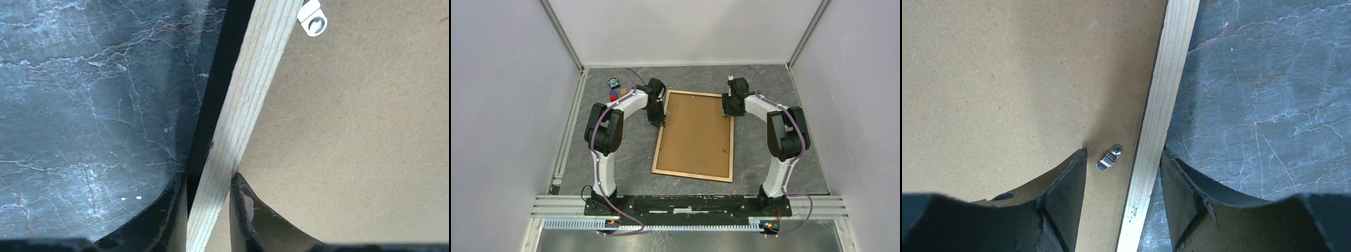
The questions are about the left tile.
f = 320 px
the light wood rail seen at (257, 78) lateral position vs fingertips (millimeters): right 17
